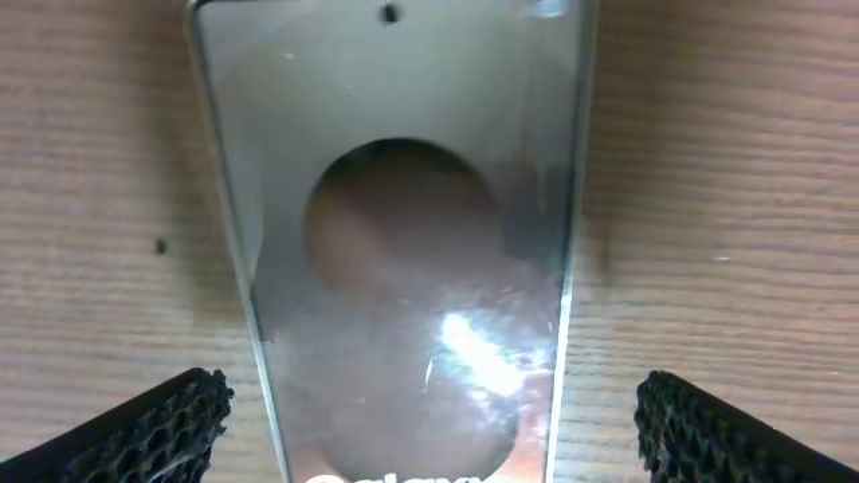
Operator: how far forward along the tool axis is the flat bronze-brown phone near [404, 228] relative to the finger tips
Robot: Moving straight along its axis, the tool tip reaches the level of the flat bronze-brown phone near [404, 228] after 2 cm.
Operator: Sighting down the gripper, is the flat bronze-brown phone near [404, 228] within 1 cm of that line? Yes or no?
Robot: No
